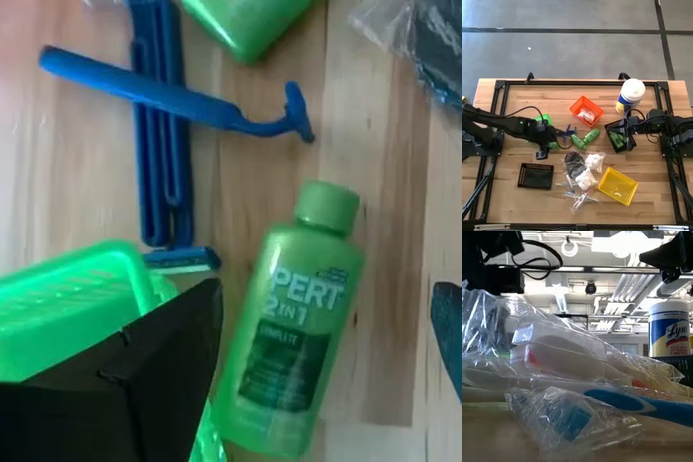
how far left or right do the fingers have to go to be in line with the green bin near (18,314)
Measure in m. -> Left: 0.111 m
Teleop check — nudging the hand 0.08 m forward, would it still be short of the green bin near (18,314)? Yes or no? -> No
